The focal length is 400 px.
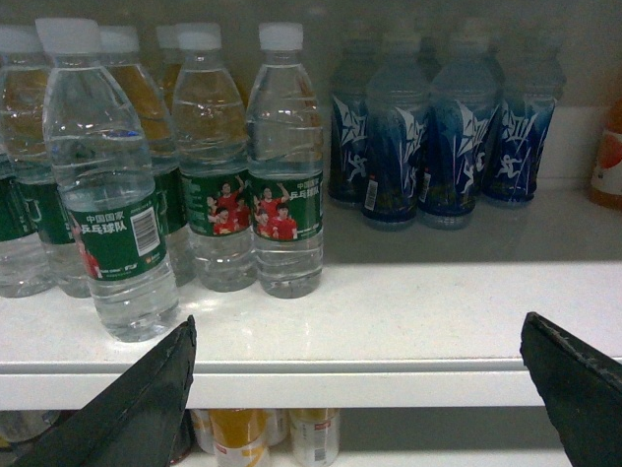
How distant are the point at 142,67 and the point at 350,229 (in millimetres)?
283

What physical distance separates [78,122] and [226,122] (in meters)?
0.103

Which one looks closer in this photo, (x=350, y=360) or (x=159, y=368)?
(x=159, y=368)

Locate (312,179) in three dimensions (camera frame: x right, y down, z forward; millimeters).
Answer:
(1, -42, 313)

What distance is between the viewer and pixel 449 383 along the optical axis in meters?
0.290

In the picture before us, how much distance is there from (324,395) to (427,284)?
15.4cm

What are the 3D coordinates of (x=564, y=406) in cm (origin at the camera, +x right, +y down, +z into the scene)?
(5.6, 3.8, 8.4)

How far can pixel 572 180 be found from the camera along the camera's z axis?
0.581 metres

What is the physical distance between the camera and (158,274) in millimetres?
302

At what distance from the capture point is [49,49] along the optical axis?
229 mm

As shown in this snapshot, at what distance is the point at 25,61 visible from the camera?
292 mm

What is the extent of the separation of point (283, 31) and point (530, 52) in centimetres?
33.7

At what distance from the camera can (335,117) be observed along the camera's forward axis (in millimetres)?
495

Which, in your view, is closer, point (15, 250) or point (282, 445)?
point (15, 250)

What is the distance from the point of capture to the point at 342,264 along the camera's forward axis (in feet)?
1.364

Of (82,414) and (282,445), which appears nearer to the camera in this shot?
(82,414)

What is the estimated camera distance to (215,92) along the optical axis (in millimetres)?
302

